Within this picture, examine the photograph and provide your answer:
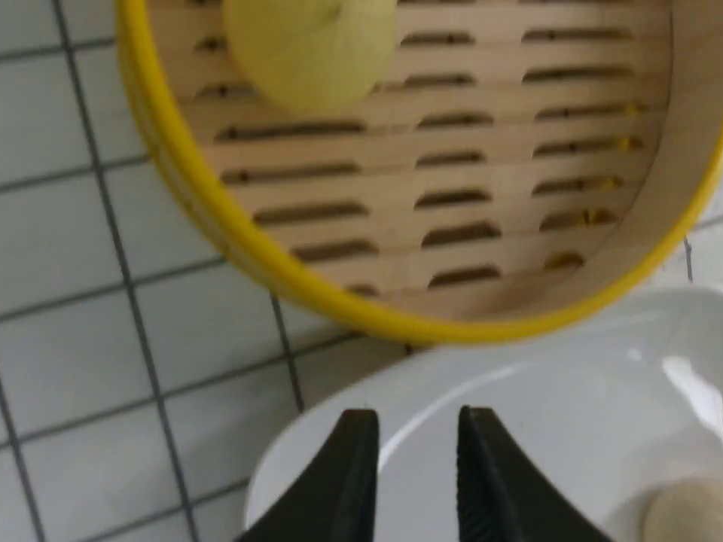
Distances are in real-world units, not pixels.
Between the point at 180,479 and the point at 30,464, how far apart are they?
0.051 m

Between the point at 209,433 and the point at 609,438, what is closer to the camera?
the point at 209,433

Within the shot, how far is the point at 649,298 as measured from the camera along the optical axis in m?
0.298

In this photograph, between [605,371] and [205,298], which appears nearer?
[205,298]

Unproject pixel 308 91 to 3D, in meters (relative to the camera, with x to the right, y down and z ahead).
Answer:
(-0.017, -0.058, 0.221)

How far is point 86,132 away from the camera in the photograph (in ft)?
0.811

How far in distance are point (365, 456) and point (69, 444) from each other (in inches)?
7.33

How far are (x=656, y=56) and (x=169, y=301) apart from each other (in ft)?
0.718

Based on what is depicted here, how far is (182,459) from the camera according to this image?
257 mm

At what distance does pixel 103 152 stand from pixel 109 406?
91mm

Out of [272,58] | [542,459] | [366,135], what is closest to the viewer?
[272,58]

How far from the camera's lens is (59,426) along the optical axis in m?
0.245

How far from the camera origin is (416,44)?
255 mm

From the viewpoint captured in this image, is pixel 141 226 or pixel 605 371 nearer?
pixel 141 226

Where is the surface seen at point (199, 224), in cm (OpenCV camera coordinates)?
(-6.0, -1.7, 25.6)

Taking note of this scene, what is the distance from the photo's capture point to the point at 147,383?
0.253 m

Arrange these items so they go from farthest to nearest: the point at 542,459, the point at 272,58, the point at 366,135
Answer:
1. the point at 542,459
2. the point at 366,135
3. the point at 272,58

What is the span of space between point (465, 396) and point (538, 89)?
0.413 feet

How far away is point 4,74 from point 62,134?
0.086 feet

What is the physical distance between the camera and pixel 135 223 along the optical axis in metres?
0.252

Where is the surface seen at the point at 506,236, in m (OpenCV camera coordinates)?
(0.056, -0.013, 0.259)

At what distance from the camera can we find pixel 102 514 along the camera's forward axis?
24.9 cm

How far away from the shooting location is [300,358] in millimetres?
269
